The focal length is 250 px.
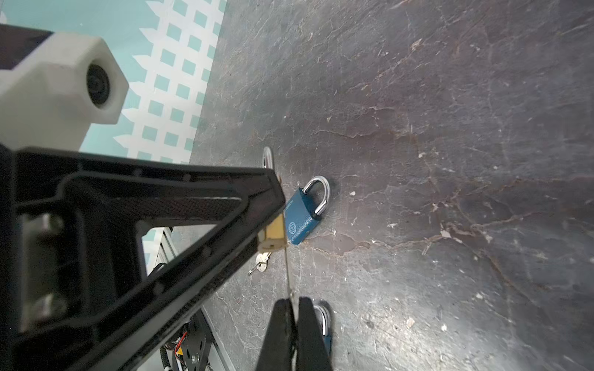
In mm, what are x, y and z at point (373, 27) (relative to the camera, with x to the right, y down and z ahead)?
(66, -129, 210)

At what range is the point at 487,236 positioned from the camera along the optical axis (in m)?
0.130

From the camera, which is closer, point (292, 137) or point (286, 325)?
point (286, 325)

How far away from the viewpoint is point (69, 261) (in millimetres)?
70

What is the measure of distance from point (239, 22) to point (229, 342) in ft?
1.683

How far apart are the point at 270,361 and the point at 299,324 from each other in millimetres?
15

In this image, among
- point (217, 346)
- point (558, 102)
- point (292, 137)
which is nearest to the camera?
point (558, 102)

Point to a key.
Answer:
[287,270]

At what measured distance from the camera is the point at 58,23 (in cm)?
47.5

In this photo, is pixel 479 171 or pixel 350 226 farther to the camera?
pixel 350 226

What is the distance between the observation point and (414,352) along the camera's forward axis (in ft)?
0.489

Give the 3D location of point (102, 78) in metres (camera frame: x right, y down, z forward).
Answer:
(-0.098, -0.050, 0.121)

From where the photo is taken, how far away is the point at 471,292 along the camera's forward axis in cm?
13.2

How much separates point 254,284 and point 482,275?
224 millimetres

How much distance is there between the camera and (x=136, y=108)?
1.900ft

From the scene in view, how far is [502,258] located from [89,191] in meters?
0.176

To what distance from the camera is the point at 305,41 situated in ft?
0.947

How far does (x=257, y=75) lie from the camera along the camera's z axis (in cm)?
37.5
